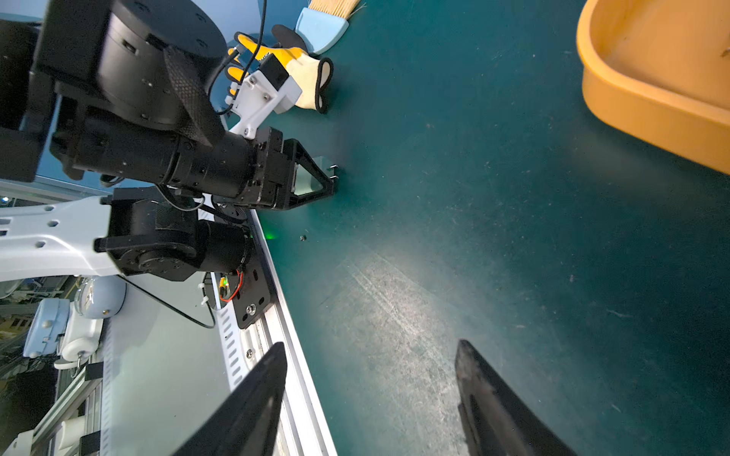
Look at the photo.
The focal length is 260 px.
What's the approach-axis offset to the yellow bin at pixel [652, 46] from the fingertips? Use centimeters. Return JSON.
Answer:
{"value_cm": 16.0}
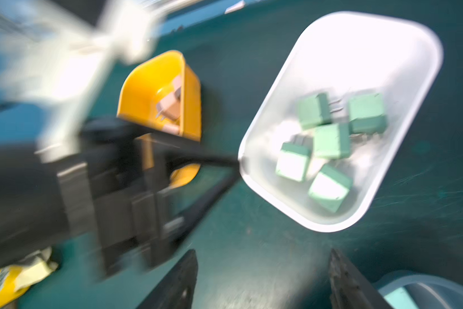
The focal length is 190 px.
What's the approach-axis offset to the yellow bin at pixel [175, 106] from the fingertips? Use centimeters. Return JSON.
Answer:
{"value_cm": 31.1}
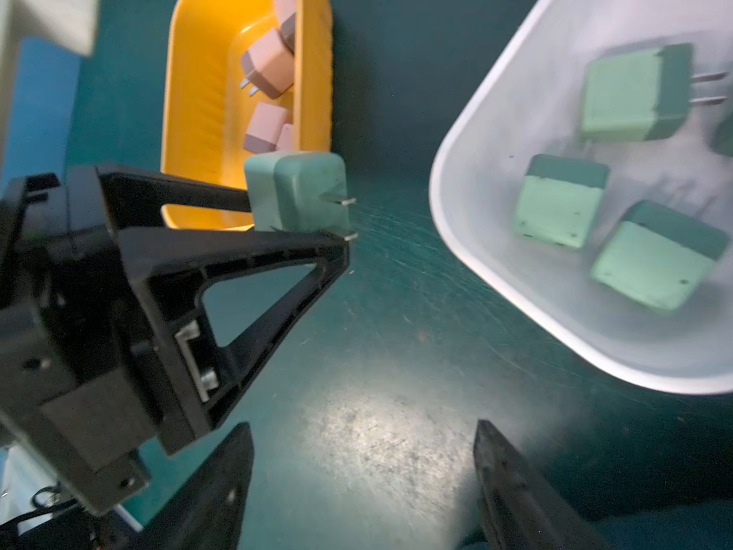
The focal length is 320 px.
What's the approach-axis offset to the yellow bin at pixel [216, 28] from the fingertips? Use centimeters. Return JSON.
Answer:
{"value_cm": 34.7}
